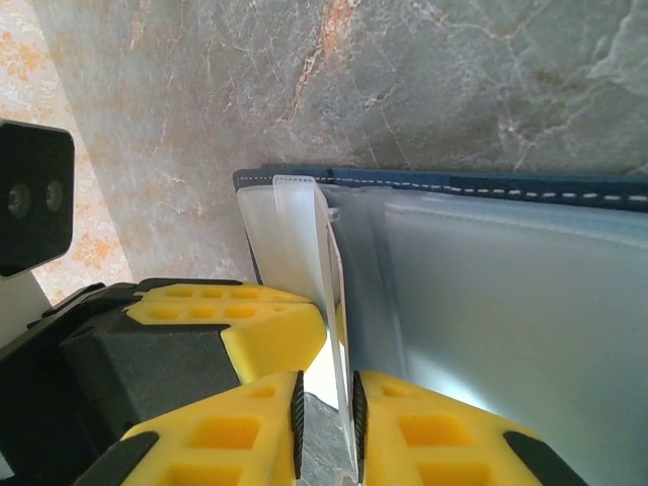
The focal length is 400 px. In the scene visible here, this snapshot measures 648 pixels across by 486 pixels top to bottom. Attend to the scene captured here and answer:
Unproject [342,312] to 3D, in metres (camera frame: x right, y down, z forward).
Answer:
(0.004, 0.022, 0.119)

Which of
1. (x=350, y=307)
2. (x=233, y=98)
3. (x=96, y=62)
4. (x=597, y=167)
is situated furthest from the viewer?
(x=96, y=62)

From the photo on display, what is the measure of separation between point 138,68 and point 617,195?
0.252m

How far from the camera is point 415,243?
93mm

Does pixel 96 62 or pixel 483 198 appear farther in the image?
pixel 96 62

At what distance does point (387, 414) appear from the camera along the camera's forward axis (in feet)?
0.225

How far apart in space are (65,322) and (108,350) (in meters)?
0.023

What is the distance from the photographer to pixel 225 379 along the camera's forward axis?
0.380 feet

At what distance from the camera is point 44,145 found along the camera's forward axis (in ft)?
0.404

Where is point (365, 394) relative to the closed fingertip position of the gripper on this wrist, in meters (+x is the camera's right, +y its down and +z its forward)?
(0.007, -0.005, -0.016)

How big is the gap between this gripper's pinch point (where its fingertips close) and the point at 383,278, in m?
0.031

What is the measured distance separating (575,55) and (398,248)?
53 millimetres

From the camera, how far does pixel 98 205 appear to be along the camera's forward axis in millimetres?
601

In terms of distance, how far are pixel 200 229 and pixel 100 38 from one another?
6.38 inches

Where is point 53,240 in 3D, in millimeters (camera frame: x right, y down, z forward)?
(-94, 0, 134)

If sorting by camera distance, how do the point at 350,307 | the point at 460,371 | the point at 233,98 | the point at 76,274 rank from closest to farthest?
the point at 460,371 < the point at 350,307 < the point at 233,98 < the point at 76,274

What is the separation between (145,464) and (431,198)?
71mm

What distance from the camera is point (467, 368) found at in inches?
3.61

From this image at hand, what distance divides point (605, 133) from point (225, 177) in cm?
15.5

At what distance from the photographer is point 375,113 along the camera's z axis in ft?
0.320

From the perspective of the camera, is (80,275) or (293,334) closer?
(293,334)

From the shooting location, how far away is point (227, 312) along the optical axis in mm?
131

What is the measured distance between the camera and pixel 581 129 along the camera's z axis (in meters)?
0.063

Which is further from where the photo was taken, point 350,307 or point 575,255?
point 350,307

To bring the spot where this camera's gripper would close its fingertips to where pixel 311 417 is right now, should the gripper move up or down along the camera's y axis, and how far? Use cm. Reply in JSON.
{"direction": "down", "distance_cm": 5.7}

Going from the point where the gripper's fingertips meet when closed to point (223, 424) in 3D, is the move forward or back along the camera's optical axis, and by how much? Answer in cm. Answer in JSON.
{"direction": "back", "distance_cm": 2.3}

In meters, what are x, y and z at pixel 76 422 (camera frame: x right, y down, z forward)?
(-0.074, 0.054, 0.115)
